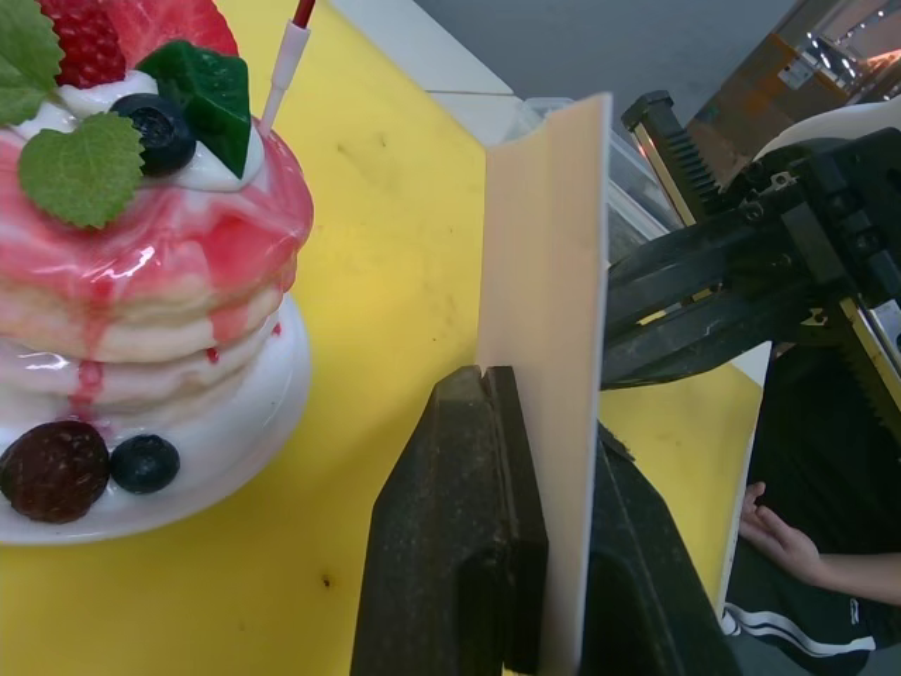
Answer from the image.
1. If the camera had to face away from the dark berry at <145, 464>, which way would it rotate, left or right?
right
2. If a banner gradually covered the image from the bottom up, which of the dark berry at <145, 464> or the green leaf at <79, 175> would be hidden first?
the dark berry
